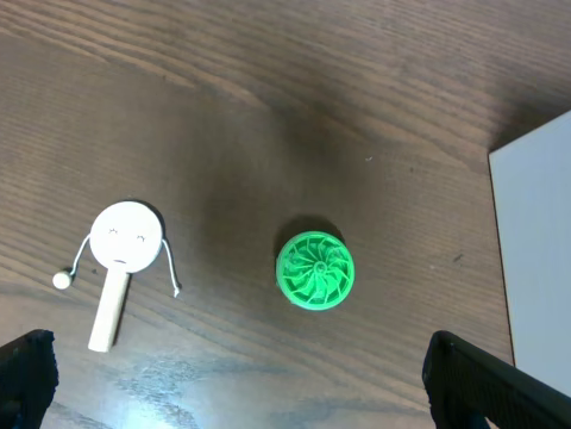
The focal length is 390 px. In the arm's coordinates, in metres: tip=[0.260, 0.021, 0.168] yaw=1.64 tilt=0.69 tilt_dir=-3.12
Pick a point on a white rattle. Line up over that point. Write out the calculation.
White rattle: pixel (125, 238)
Spot straight below the gripper: (221, 323)
Gap right in the image ≈ -0.068 m
Gap up in the image ≈ 0.058 m
Image right, in the arm's axes = (cos(yaw), sin(yaw)) = (cos(1.64), sin(1.64)) = (-0.069, 0.998)
Image up, in the arm's axes = (-sin(yaw), cos(yaw)) = (-0.998, -0.069)
Move = gap right × image right + gap up × image up = -0.068 × (-0.069, 0.998) + 0.058 × (-0.998, -0.069) = (-0.053, -0.072) m
Goal = tip + move = (0.260, 0.021) + (-0.053, -0.072) = (0.207, -0.051) m
Distance to move = √((-0.053)² + (-0.072)²) = 0.089 m
Lined up to begin with (within 0.02 m)? 0.089 ≥ 0.02, so no
